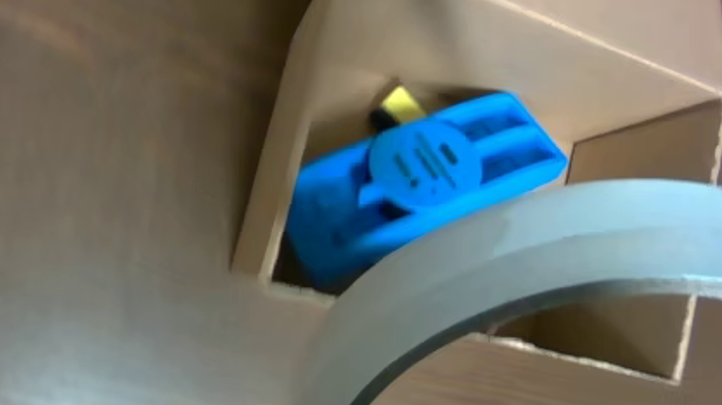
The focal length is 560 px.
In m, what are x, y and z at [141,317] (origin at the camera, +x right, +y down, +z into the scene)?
(-0.111, 0.058, 0.270)

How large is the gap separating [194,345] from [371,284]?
0.224m

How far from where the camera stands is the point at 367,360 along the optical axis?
74 millimetres

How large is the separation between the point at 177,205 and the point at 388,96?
0.126 m

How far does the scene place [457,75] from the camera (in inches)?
12.20

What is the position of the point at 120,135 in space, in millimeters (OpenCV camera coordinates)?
(-122, -34, 275)

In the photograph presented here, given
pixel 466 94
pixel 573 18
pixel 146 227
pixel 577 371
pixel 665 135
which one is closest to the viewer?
pixel 573 18

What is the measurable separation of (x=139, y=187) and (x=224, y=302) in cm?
7.3

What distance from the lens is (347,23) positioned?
0.276 meters

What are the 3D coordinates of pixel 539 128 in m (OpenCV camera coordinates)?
(0.090, -0.037, 0.302)

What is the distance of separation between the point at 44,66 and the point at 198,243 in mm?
115

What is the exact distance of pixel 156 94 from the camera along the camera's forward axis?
0.283m

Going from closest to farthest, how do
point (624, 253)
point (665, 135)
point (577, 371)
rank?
point (624, 253) → point (665, 135) → point (577, 371)

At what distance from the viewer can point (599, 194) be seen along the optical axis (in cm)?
7.5

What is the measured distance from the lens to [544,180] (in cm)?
29.8

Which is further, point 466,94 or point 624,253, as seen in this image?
point 466,94

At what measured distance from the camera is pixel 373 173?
27.0 centimetres

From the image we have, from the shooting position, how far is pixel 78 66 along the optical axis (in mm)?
272

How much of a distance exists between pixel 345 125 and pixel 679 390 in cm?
27.9

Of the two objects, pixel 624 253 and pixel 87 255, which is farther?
pixel 87 255

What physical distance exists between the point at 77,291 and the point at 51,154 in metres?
0.068

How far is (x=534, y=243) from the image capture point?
71mm

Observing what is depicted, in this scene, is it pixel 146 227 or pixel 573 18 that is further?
pixel 146 227
